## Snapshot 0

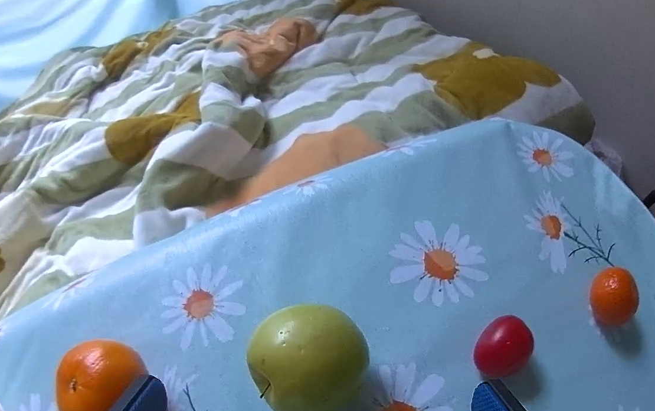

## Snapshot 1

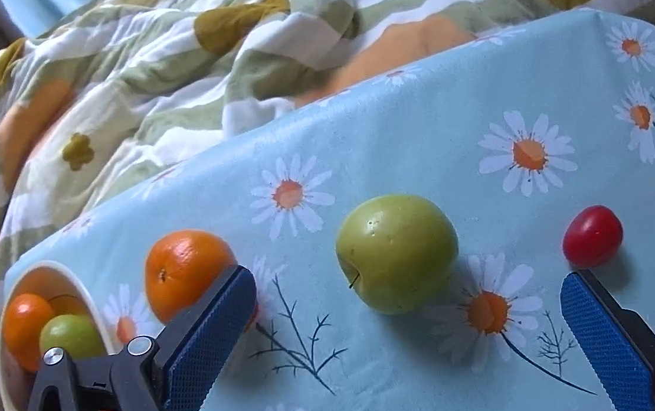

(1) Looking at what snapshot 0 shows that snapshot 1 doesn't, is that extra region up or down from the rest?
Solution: up
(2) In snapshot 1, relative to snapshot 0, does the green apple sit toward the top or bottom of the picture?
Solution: top
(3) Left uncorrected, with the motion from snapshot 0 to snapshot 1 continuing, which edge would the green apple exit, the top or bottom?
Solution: top
